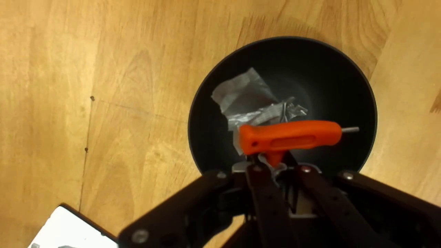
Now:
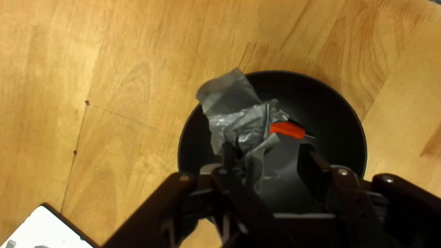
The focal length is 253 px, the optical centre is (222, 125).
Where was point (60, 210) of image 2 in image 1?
[79, 208]
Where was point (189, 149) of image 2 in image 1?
[198, 129]
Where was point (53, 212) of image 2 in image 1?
[72, 211]
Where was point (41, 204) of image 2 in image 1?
[59, 205]
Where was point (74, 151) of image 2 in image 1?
[85, 148]
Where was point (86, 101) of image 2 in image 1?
[91, 97]
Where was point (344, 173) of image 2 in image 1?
on the gripper
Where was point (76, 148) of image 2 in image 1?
[87, 145]
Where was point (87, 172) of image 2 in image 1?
[100, 168]
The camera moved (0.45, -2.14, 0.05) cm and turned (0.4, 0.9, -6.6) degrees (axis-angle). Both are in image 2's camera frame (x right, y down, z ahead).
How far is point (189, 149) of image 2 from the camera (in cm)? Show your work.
Same point in image 1: (198, 129)
Lens distortion: small
Corrected for the turn = (198, 129) rotated by (-0.4, -0.9, 6.6) degrees = (194, 128)
Parallax in y = 128 - 149 = -21 px
Pixels from centre = 128 - 125 = 3 px
Depth = (focal length * move down - pixels from centre * move ahead) / parallax = (253 * (-2.14) - 3 * 0.05) / (-21) = (-541.42 - 0.15) / (-21) = -541.57 / (-21) = 25.8 cm
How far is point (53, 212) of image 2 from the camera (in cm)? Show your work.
Same point in image 1: (72, 211)
Lens distortion: small
Corrected for the turn = (72, 211) rotated by (-0.4, -0.9, 6.6) degrees = (57, 196)
Parallax in y = 196 - 212 = -16 px
Pixels from centre = 196 - 125 = 71 px
Depth = (focal length * move down - pixels from centre * move ahead) / parallax = (253 * (-2.14) - 71 * 0.05) / (-16) = (-541.42 - 3.55) / (-16) = -544.97 / (-16) = 34.1 cm
